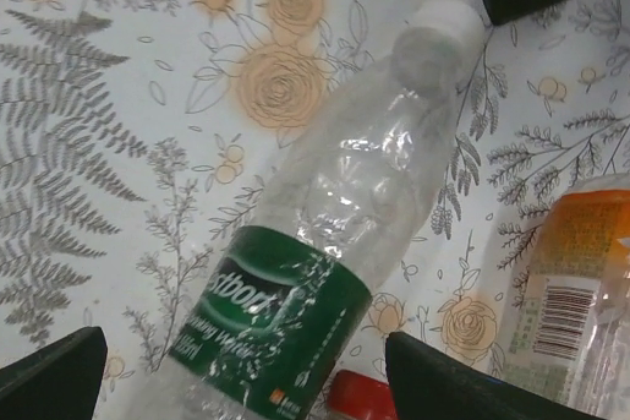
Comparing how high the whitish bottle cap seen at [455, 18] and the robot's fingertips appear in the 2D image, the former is higher.
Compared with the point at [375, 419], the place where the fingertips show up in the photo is higher.
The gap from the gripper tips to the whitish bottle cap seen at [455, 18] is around 0.17 m.
